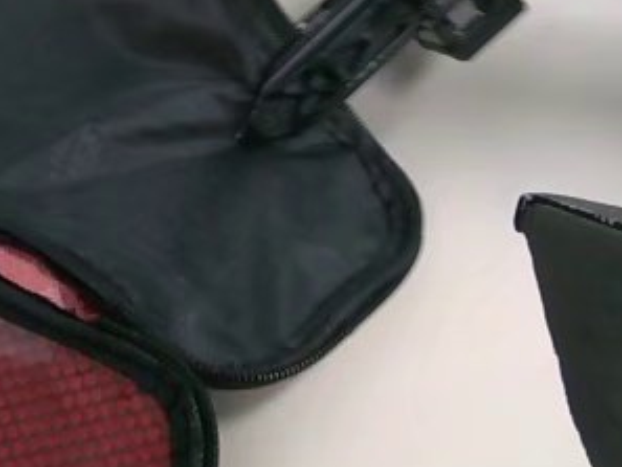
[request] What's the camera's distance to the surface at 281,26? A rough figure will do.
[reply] About 32 cm
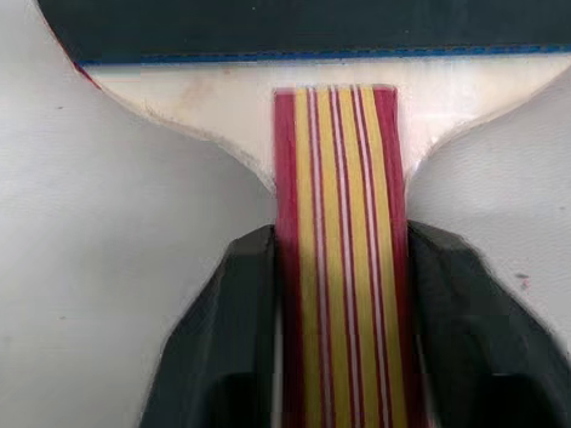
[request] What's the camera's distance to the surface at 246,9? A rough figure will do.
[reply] About 11 cm
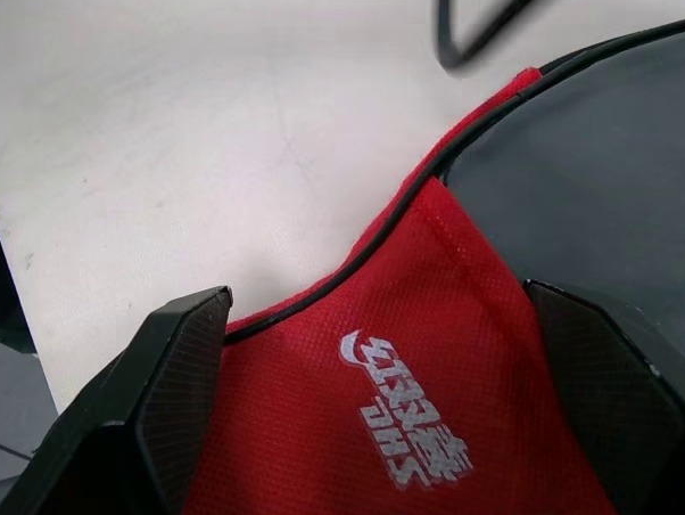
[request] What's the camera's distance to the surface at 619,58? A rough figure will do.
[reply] About 14 cm
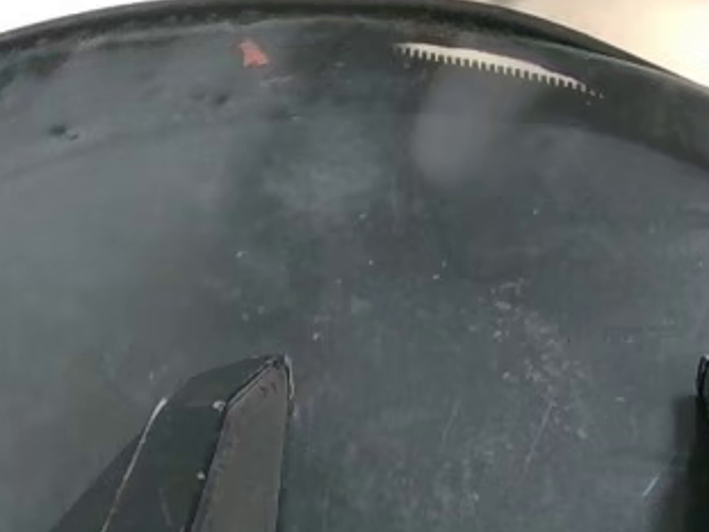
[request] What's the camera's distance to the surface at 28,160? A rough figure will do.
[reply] About 14 cm
